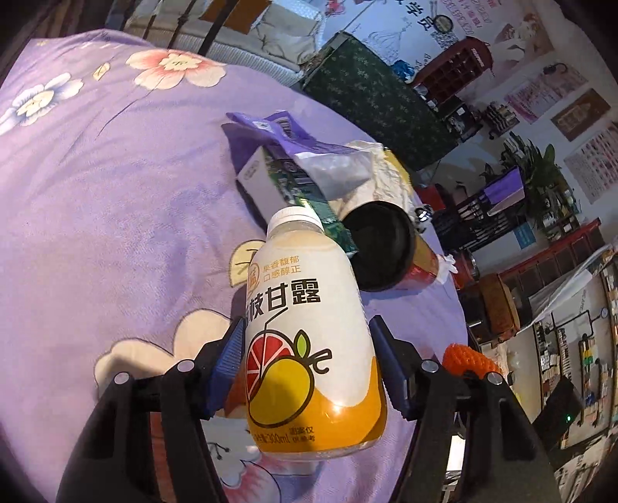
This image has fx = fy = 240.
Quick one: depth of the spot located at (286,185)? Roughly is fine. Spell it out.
eighteen centimetres
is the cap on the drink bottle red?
no, it's white.
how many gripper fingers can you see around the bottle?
there are two gripper fingers, one on each side.
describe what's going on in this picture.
a black gripper is over a bed or table covered in a purple floral cloth, with a white and orange drink bottle between its fingers. a few other items, including a purple packet and a dark round container, are clustered just behind it. the background is a cluttered room with posters on the wall, a plant and some furniture.
